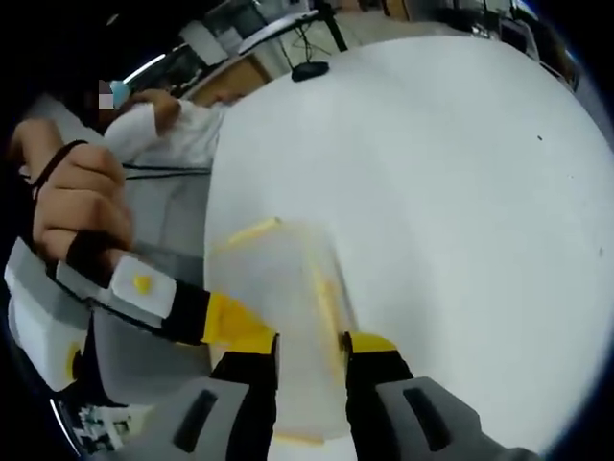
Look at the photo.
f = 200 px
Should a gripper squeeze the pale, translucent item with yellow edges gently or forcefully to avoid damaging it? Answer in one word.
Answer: Gently
How far apart are the point at pixel (288, 307) and the spot at pixel (292, 229) in real space, point to point? No need to be exact.
Answer: 9cm
Estimate the extra distance from the camera to the spot at pixel (397, 191) compared with the spot at pixel (356, 352). No need to be exact.
Answer: 12cm
depth of the point at pixel (288, 307)
No need to be exact.
Answer: 21cm
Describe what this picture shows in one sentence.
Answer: A wrist-level view shows gripper jaws with yellow parts around a blurry, pale translucent item with yellow edges at a white table, with a person's hand and another yellow-tipped device at the left.
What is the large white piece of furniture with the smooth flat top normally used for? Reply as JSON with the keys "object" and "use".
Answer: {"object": "white table", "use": "holding things on its flat top for work or meals"}
